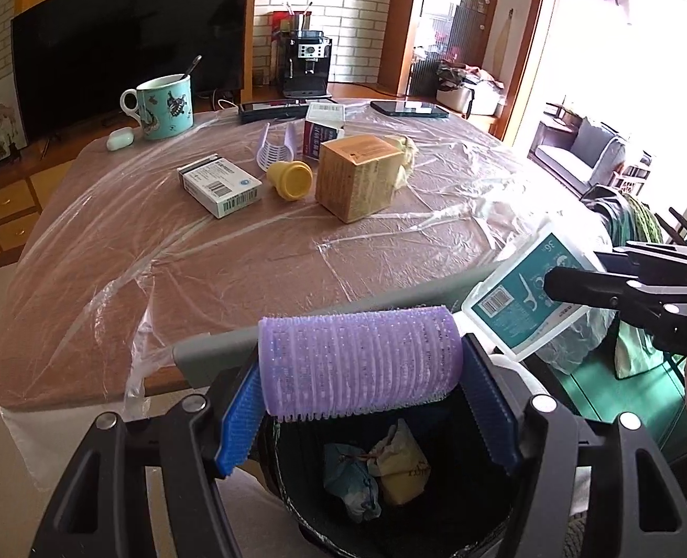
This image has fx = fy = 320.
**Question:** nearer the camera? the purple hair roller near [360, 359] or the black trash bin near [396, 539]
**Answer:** purple hair roller

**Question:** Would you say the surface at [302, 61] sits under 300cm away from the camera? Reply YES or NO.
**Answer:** YES.

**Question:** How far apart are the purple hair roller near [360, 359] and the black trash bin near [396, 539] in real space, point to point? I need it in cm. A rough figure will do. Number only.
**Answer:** 33

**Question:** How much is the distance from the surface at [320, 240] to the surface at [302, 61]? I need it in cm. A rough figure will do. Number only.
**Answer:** 135

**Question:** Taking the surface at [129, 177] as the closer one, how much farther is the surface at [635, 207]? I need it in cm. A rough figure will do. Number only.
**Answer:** 38

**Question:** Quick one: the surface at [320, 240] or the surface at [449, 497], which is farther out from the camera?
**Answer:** surface at [449, 497]

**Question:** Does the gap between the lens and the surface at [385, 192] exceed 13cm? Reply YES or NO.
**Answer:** YES.

